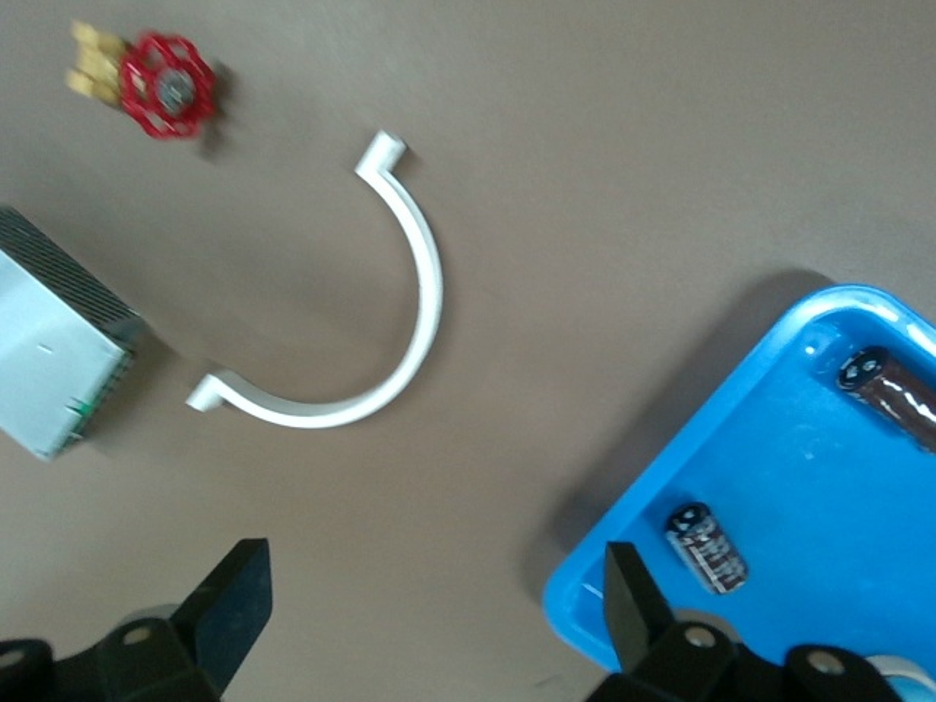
[request] Does nudging the electrolytic capacitor located at (x=696, y=537) toward the right edge of the picture mean closing in on the white curved bracket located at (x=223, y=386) sideways?
[reply] No.
[request] After mirroring the image top-to-bottom, which would appear higher, the electrolytic capacitor located at (x=696, y=537) or the brown capacitor located at (x=872, y=376)?
[reply] The electrolytic capacitor.
[request] If something were placed exactly halfway between the brown capacitor located at (x=872, y=376) and the electrolytic capacitor located at (x=696, y=537), would it appear to the left of the brown capacitor located at (x=872, y=376)?
[reply] Yes.
[request] Which direction word would guide someone correctly about where the brown capacitor located at (x=872, y=376) is relative to the white curved bracket, left or right?
[reply] Right.
[request] Suppose a haze effect is added that grows stronger toward the bottom of the picture; which of the white curved bracket or the electrolytic capacitor located at (x=696, y=537) looks hazier?
[reply] The electrolytic capacitor.
[request] If the camera pans steadily, which direction, right or left, makes the perforated metal box located at (x=69, y=335) drop out of view soonest?
[reply] Right.
